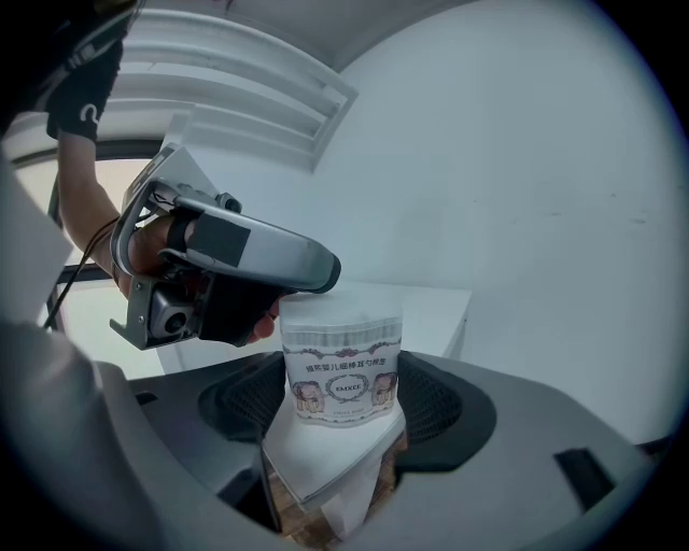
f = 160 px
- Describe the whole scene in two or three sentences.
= A wide-angle camera looks past two dark-padded gripper jaws closed around a round container with cartoon figures and Chinese writing on its label. To the left, a person's arm reaches in with a hand in a silver and black device that has a small camera attached. The background is a plain white wall with white slatted rails at the upper left and white surfaces below.
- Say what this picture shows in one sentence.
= A gripper's jaws hold a clear-and-white labelled container in a white room, while a person's hand operates another gripper-like device beside it.
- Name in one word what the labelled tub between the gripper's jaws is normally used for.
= Storage
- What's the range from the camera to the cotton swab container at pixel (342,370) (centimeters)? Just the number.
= 7.3
